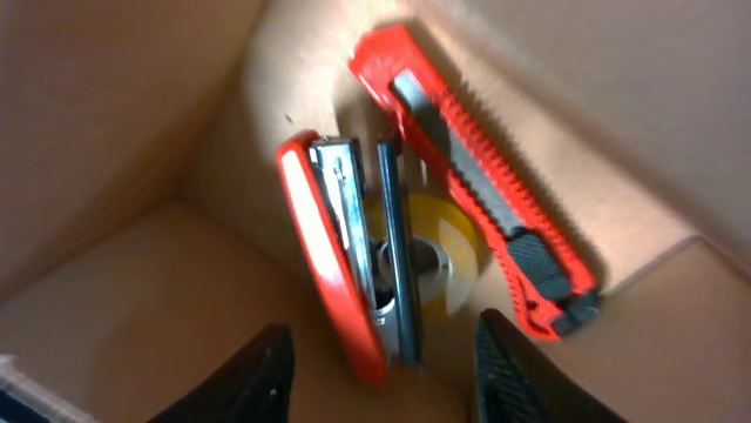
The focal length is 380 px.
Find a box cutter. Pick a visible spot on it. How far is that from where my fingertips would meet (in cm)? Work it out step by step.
Where the fingertips would meet: at (371, 350), depth: about 9.5 cm
Box cutter: at (548, 275), depth: about 15.3 cm
Forward = object depth - fingertip depth = 15.3 - 9.5 = 5.8 cm
Right of the fingertips: about 7.2 cm
Down from the fingertips: about -0.8 cm
Straight-line distance = sqrt(forward^2 + right^2 + down^2) = sqrt(5.8^2 + 7.2^2 + (-0.8)^2) = 9.3 cm
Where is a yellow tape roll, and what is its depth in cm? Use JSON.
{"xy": [444, 235], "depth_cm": 15.0}
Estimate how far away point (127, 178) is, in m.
0.13
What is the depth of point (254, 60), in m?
0.15
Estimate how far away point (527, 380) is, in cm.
6.2
